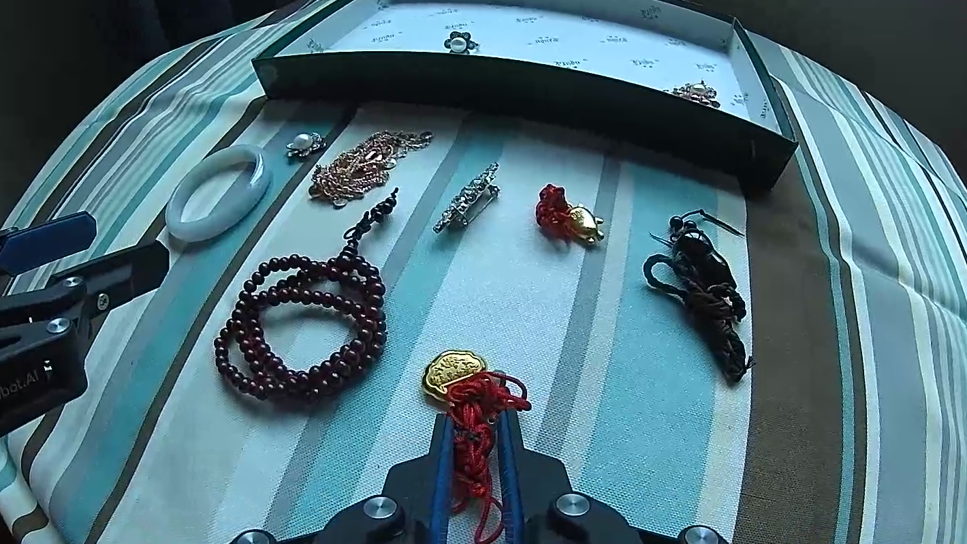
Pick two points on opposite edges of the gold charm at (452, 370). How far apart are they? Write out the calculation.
Actual size ~ 2.1 cm
Edge pixels: (425, 391), (474, 353)
Apparent size = sqrt((474 - 425)**2 + (391 - 353)**2) = 62 px
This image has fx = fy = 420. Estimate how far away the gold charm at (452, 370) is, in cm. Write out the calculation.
Distance = focal length * actual size / apparent size = 420 * 2.1 / 62 = 14.2 cm
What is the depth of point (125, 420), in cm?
13.2
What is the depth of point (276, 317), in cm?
15.3
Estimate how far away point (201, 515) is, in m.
0.12
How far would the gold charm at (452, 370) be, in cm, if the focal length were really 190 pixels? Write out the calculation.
Distance = focal length * actual size / apparent size = 190 * 2.1 / 62 = 6.4 cm
